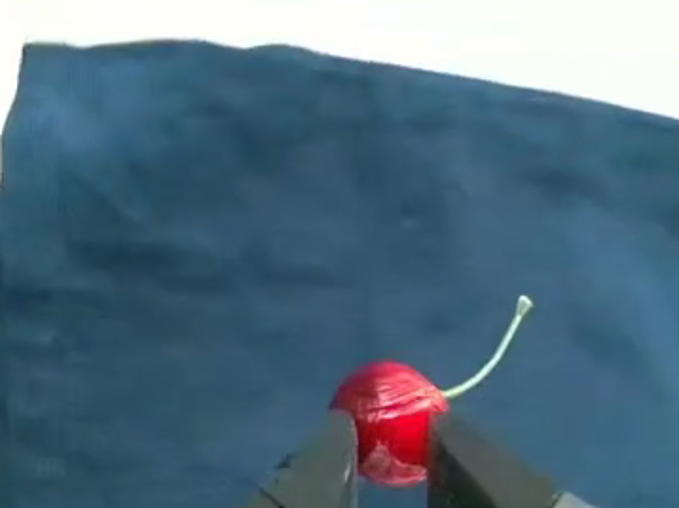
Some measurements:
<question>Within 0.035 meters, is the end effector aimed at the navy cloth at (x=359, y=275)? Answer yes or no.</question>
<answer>Yes</answer>
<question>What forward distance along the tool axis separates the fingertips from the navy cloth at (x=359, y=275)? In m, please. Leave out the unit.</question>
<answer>0.054</answer>
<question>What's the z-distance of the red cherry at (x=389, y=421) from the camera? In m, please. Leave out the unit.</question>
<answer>0.105</answer>
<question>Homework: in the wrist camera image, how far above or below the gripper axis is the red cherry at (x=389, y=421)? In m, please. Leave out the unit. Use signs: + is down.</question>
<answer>-0.006</answer>
